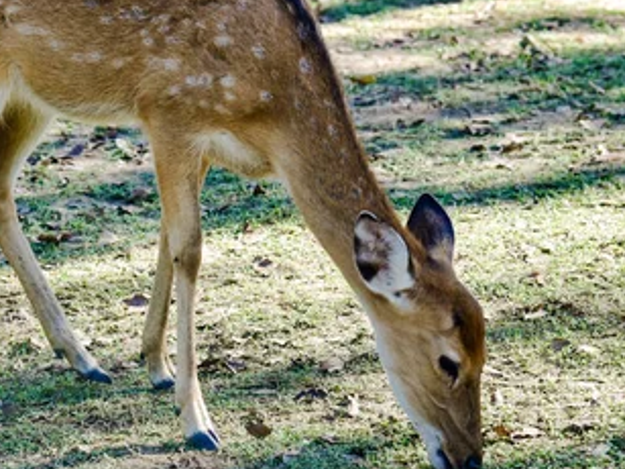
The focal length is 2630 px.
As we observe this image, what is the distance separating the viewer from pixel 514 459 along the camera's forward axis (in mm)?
10537

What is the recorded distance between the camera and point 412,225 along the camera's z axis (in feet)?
35.7

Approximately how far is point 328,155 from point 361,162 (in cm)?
16

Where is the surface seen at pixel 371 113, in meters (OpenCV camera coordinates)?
(0.40, -0.82, 17.70)

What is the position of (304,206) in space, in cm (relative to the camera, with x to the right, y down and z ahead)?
(-3, -11, 1089)

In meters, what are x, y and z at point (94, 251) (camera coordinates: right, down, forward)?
(-1.19, 0.09, 14.42)

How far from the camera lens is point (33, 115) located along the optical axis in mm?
12638

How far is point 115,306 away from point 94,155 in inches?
144

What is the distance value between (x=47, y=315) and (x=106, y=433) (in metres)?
1.21

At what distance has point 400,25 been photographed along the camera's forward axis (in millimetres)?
20267

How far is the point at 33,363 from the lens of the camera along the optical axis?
12.3m

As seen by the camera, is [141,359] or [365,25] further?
[365,25]

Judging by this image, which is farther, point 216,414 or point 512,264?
point 512,264

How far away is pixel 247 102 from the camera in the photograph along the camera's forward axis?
10892 mm

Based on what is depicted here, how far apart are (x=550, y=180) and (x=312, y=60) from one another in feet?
15.9

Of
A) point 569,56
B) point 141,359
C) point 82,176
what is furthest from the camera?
point 569,56

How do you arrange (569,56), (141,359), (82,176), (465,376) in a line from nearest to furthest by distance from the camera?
(465,376) → (141,359) → (82,176) → (569,56)

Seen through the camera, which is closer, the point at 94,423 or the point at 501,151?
the point at 94,423

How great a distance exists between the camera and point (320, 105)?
10.9 meters

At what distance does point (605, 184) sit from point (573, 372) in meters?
3.84

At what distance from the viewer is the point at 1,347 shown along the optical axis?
12580mm

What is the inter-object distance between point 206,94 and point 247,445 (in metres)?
1.47

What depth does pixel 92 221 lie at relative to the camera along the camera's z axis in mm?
15082
